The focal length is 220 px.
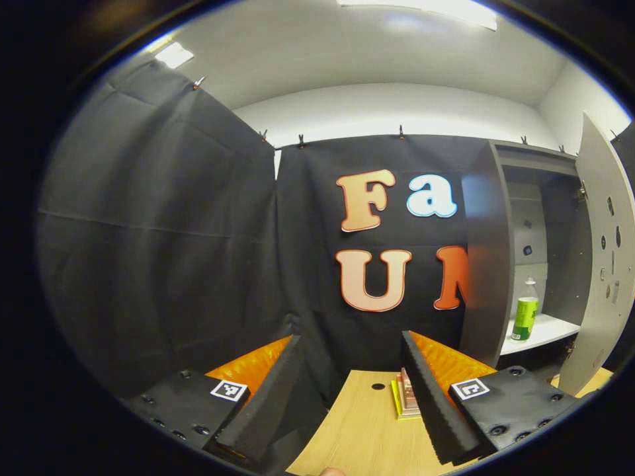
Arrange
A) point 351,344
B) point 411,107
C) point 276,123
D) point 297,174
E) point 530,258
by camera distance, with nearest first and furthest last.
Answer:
point 530,258 → point 351,344 → point 297,174 → point 411,107 → point 276,123

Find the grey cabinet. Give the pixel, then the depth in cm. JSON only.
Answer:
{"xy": [487, 264], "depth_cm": 45.8}

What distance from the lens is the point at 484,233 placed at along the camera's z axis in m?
0.486

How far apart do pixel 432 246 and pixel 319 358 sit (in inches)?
34.42

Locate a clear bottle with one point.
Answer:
(525, 316)

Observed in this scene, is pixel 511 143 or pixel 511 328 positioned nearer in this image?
pixel 511 143

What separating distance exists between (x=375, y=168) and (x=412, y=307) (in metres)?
0.779

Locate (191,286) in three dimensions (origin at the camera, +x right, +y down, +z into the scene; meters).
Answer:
(-0.394, 0.163, 0.553)

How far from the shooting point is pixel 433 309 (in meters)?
0.772

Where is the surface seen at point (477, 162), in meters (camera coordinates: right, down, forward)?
(0.484, -0.274, 0.477)

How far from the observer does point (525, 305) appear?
320 mm

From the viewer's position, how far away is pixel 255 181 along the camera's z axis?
94.4cm

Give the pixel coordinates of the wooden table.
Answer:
(358, 430)

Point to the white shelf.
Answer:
(550, 328)

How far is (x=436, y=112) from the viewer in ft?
4.408

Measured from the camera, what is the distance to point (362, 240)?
94.4 centimetres

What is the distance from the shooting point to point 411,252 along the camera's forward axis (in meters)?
0.849

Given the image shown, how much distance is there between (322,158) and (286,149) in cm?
25.5

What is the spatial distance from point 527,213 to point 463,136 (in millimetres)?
622

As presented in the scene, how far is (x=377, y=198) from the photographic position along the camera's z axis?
3.098ft

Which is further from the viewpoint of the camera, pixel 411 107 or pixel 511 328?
pixel 411 107
